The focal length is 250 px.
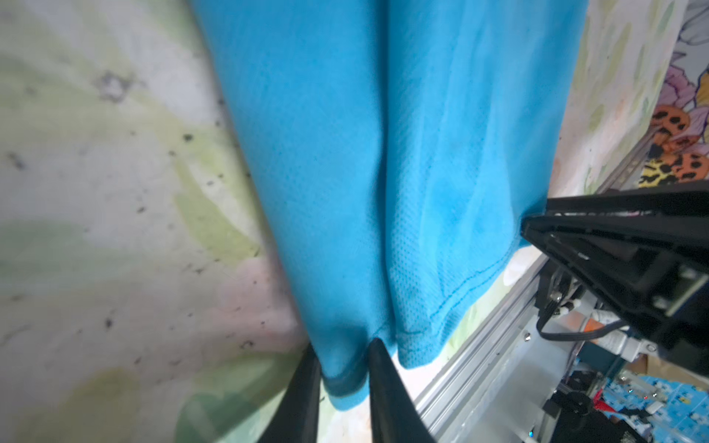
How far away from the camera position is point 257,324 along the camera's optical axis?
7.9 cm

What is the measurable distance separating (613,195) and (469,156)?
12.1 centimetres

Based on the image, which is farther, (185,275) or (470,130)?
(470,130)

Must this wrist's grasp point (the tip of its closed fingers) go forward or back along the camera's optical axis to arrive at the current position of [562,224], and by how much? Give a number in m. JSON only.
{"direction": "forward", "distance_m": 0.052}

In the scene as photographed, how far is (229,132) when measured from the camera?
0.06m

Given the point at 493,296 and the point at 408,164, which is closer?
the point at 408,164

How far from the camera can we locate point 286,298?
83 millimetres

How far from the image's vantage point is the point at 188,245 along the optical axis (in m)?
0.06

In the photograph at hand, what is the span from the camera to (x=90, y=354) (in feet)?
0.19

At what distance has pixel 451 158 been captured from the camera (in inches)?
3.59

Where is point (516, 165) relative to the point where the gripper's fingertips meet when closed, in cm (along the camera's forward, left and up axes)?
(3.8, -9.2, 7.4)

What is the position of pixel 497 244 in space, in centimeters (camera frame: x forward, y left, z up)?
(13.7, -8.3, -1.6)

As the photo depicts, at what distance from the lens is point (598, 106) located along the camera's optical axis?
0.21 m

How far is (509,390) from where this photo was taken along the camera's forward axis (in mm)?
312

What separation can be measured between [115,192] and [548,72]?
17.2 centimetres

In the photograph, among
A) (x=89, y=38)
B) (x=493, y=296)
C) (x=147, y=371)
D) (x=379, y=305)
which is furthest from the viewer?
(x=493, y=296)

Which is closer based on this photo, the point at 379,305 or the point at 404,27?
the point at 404,27

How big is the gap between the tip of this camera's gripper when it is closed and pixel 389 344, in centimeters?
1.9

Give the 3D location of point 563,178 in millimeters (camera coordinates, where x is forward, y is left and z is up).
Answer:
(213, -187, 28)

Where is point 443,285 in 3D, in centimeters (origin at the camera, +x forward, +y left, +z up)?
(11.0, -4.3, -3.0)

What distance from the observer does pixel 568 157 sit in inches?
8.10

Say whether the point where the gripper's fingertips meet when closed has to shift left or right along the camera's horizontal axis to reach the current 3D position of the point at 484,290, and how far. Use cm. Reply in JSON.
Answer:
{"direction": "right", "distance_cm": 8.1}

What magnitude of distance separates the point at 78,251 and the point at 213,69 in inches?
1.78

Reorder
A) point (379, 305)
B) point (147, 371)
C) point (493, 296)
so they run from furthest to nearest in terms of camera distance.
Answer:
point (493, 296) → point (379, 305) → point (147, 371)

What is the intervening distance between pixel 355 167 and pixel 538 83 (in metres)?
0.11

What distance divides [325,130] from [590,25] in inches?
8.43

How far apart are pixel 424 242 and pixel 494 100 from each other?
0.196ft
